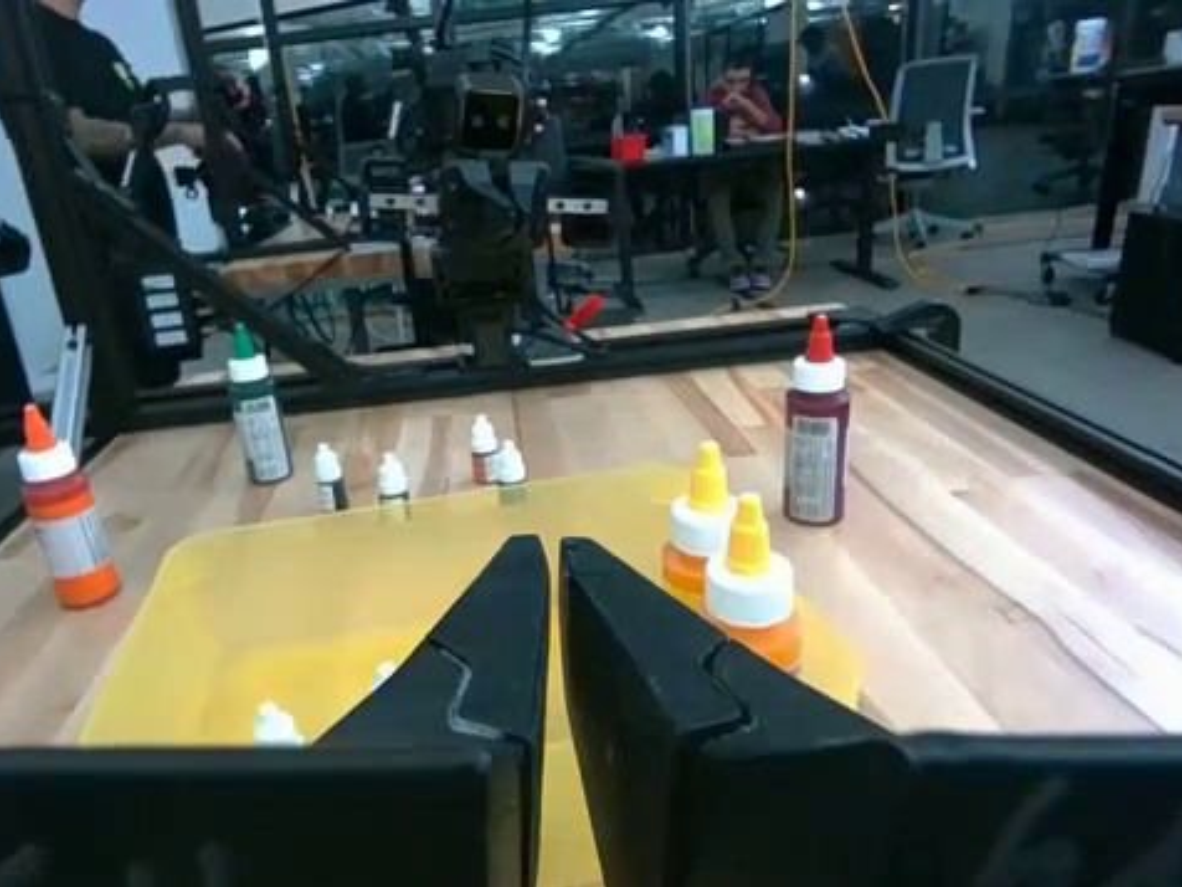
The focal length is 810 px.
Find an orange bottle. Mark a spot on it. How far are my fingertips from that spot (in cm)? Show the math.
Where the fingertips would meet: pixel (568, 584), depth ≈ 10.9 cm
Orange bottle: pixel (58, 498), depth ≈ 44.4 cm
Ahead = object depth - fingertip depth = 44.4 - 10.9 = 33.5 cm
Right of the fingertips ≈ -24.9 cm
Down from the fingertips ≈ 1.0 cm
Distance = sqrt(ahead^2 + right^2 + down^2) = sqrt(33.5^2 + (-24.9)^2 + 1.0^2) = 41.8 cm
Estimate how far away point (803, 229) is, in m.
4.639
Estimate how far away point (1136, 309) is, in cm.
315.8
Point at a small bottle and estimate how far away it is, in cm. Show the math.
Pixel: (815, 398)
Edge pixels: (813, 522), (819, 316)
Size in pixels = sqrt((819 - 813)^2 + (522 - 316)^2) = 206 px
Actual size ≈ 11.8 cm
Depth = focal length * actual size / size in pixels = 810 * 11.8 / 206 = 46.4 cm
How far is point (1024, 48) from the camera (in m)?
4.153
